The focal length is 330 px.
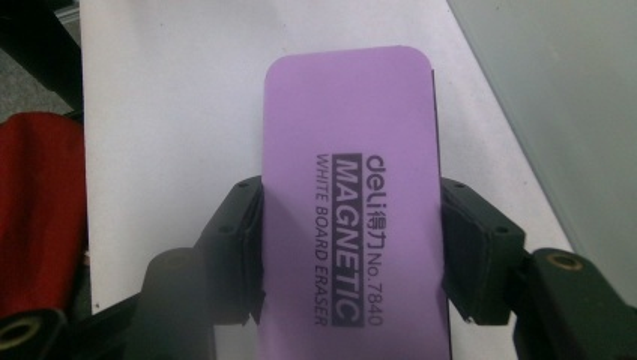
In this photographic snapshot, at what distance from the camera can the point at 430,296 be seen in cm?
7.3

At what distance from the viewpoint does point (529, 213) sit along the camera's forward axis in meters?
0.126

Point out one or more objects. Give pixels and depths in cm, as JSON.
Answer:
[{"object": "purple magnetic whiteboard eraser", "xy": [349, 195], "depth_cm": 8.0}]

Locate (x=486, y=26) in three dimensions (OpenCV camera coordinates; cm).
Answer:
(7.3, -6.7, 14.1)

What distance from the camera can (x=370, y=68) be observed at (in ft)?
0.280

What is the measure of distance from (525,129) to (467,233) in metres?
0.086

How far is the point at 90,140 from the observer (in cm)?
15.4

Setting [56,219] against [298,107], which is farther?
[56,219]

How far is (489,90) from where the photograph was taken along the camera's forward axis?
0.143 metres

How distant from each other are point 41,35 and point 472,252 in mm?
477

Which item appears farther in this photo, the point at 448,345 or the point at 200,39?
the point at 200,39

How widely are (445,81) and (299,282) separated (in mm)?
115

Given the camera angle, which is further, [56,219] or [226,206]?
[56,219]

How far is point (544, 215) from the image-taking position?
125 mm

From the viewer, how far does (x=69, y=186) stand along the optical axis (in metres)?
0.241

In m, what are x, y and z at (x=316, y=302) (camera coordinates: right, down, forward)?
(0.000, 0.029, 0.076)

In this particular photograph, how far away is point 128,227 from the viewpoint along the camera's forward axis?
140 mm
